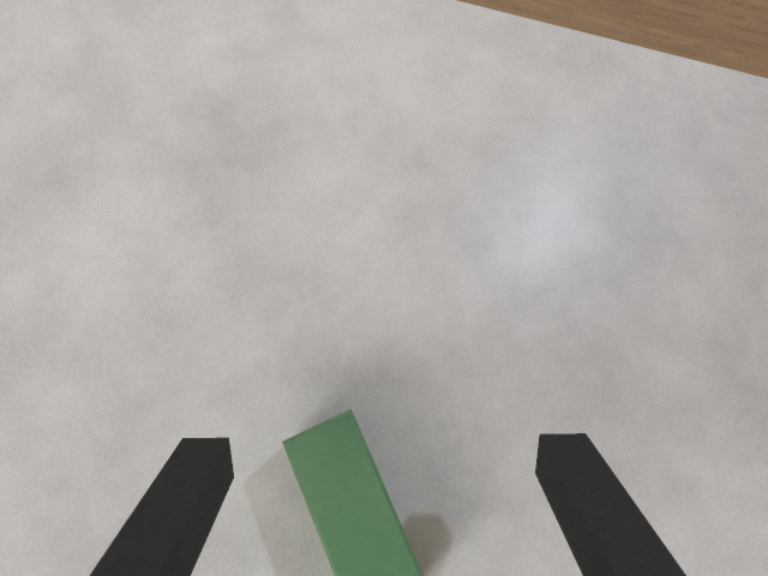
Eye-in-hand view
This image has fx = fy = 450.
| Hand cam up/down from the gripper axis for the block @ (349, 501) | Down |
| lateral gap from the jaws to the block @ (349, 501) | 10mm left |
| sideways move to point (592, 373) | 79mm right |
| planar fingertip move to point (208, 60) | 76mm left, then 110mm up |
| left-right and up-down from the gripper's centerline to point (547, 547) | 56mm right, then 56mm down |
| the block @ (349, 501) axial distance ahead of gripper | 5mm |
